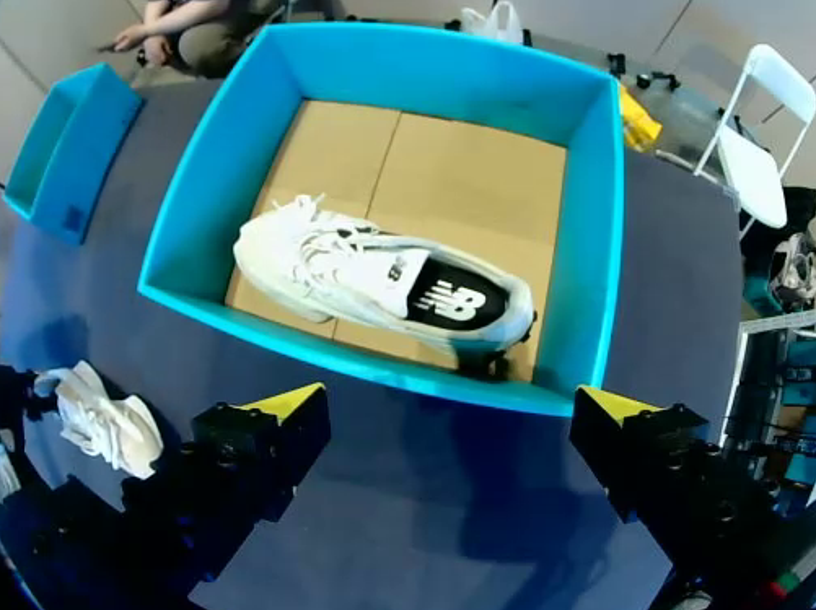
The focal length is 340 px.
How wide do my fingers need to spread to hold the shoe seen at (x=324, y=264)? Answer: 70 millimetres
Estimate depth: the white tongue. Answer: 243 millimetres
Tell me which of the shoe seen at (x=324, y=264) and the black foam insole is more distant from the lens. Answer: the black foam insole
